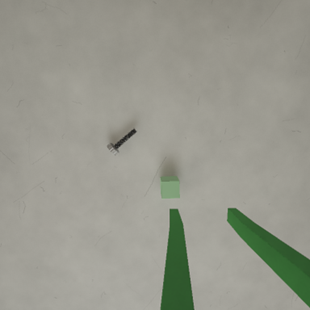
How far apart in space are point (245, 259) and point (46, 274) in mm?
246

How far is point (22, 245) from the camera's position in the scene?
0.733 ft

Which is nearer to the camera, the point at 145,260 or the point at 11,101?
the point at 11,101

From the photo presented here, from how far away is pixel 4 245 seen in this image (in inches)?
8.77

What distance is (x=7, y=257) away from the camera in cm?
22.5

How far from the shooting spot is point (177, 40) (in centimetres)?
19.6

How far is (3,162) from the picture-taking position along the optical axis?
0.207 m

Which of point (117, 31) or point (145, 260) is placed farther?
point (145, 260)

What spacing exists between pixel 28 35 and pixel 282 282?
1.346ft

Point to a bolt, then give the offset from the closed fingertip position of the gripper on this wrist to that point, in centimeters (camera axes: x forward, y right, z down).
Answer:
[120,142], offset (7.9, -6.7, -5.1)

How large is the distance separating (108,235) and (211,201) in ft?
0.421

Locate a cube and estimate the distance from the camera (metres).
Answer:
(169,187), 0.200 metres

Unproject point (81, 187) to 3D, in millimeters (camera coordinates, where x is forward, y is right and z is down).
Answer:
(216, -84, 38)

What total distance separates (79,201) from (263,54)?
0.257m

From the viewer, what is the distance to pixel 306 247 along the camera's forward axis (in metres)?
0.239

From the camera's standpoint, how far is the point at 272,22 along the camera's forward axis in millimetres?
197

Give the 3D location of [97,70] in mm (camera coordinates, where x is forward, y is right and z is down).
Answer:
(197, -61, -89)

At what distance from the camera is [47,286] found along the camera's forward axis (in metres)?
0.233
